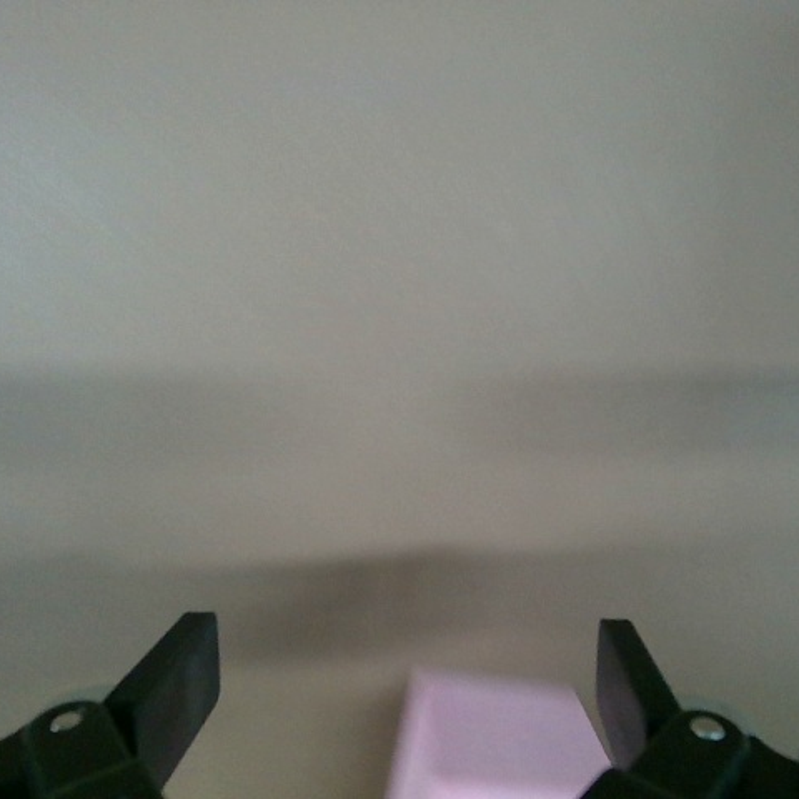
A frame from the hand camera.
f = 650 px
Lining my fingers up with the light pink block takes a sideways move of 2.0 centimetres right.
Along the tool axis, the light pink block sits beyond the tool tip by 3.8 centimetres.
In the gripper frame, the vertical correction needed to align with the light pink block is 4.7 centimetres down.
